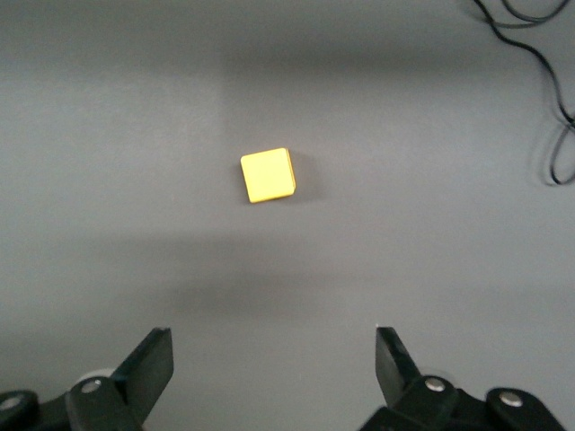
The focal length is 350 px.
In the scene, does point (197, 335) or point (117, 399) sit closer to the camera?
point (117, 399)

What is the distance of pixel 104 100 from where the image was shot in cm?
42.2

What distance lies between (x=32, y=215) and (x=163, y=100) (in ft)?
0.76

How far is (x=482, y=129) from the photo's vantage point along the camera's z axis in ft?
1.33

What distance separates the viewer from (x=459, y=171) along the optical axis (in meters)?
0.41

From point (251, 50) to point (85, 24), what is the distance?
0.20 m

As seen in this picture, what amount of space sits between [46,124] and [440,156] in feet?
1.60

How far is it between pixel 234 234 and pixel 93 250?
0.621 feet

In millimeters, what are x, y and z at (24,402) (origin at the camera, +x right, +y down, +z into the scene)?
(-76, 53, 99)

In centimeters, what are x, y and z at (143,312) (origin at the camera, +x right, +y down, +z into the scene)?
(-19.6, 12.7, 46.2)

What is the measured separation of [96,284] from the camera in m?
0.46

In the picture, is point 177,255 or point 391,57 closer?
point 391,57

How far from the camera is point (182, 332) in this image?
0.46 meters

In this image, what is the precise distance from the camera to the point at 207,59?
1.341 feet

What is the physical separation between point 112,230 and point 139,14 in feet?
0.87

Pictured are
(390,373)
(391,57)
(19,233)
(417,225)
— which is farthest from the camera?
(19,233)

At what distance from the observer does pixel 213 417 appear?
0.48 metres

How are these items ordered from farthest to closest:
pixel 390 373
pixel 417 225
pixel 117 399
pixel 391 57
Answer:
pixel 417 225
pixel 391 57
pixel 390 373
pixel 117 399

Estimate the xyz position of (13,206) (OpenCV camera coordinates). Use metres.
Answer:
(-0.362, -0.014, 0.450)

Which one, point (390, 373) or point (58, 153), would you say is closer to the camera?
point (390, 373)

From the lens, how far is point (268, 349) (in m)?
0.46

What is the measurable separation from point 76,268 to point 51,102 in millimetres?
212

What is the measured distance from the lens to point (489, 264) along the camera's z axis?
42.8 centimetres
